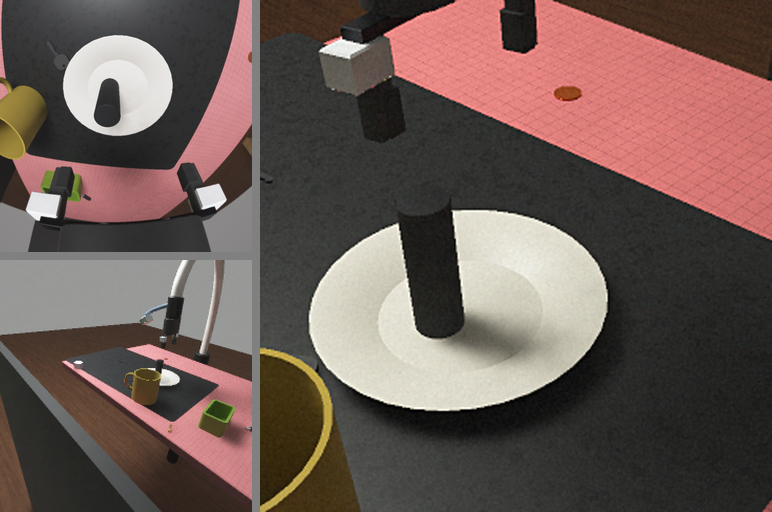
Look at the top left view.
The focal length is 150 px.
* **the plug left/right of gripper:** left
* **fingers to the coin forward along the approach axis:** 136 millimetres
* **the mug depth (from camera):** 172 millimetres
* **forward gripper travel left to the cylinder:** 60 millimetres
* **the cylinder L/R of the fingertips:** left
